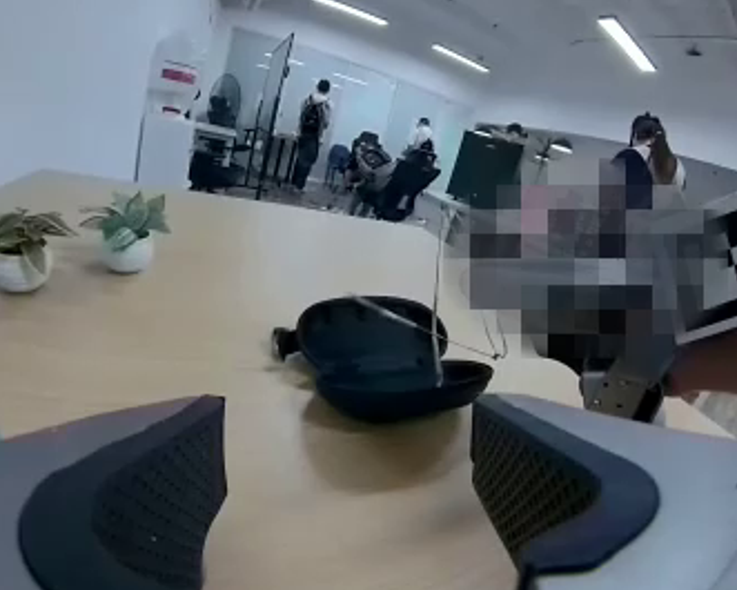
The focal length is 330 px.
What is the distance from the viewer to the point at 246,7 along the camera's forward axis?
3.631 metres

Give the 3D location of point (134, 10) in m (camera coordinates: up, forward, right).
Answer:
(1.119, 0.869, -0.960)

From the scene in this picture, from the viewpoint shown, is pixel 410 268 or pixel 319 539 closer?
pixel 319 539

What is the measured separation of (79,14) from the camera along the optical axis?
0.508 m

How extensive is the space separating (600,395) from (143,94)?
83.82 inches

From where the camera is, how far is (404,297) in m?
0.506

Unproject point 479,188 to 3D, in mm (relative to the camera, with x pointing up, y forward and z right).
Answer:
(705, 2136, 764)

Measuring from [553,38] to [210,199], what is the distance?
5.890 meters

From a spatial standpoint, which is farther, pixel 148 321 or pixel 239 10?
pixel 239 10

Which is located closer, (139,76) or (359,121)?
(139,76)

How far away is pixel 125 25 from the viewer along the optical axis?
0.842 m

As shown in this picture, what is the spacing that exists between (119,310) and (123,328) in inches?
1.19

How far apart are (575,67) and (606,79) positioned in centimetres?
51.0

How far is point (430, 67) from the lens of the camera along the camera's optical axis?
4.656m

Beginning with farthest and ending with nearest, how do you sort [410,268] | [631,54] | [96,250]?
[631,54]
[410,268]
[96,250]

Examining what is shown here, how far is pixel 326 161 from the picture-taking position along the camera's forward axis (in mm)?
4906

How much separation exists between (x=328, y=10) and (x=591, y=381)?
5.850 meters

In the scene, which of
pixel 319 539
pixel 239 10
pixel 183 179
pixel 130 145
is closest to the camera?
pixel 319 539

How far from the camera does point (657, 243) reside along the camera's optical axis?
0.147 m

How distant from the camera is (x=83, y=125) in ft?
2.576

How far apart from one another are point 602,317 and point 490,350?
25.6cm

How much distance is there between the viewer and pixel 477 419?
96 millimetres

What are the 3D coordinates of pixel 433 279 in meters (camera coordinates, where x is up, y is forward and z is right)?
(0.027, 0.610, 0.118)
